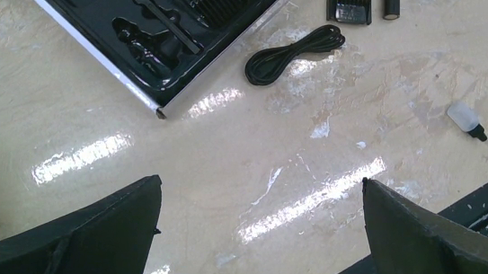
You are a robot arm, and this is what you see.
- Is the statement 'the black cap at <478, 133> is to the left of the gripper, as the camera sees it' false or true?
- False.
- Which direction, right or left, do you sweep the black cap at <478, 133> to get it closer to the gripper, as the camera sees it?
- Left.
